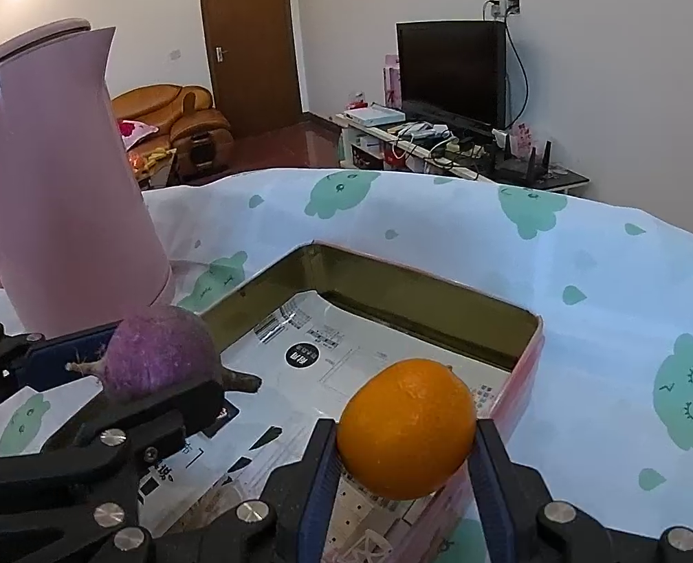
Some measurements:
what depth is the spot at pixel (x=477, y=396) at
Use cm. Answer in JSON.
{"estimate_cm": 19.6}
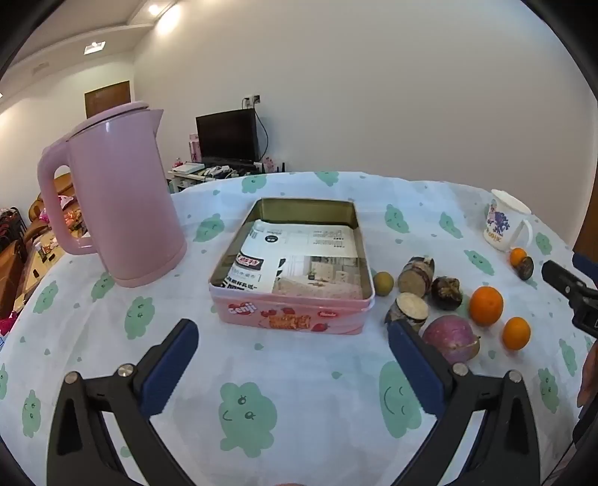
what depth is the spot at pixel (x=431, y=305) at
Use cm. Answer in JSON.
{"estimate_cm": 22.6}
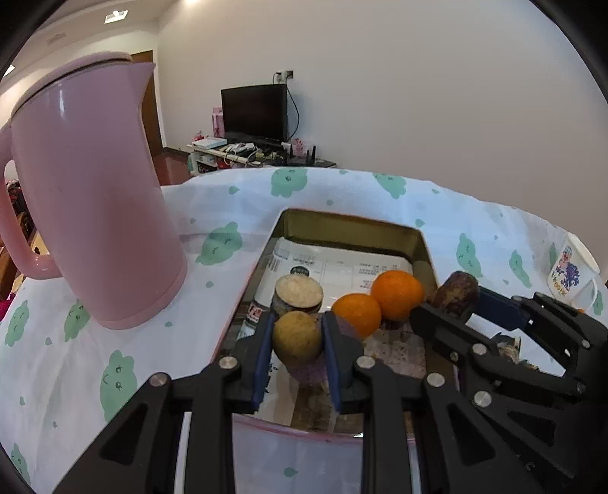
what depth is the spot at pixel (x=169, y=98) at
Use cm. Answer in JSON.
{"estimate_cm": 248.6}
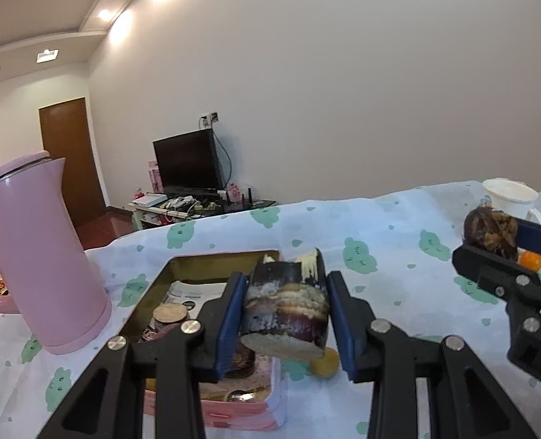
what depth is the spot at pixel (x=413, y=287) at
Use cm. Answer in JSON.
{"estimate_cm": 25.7}
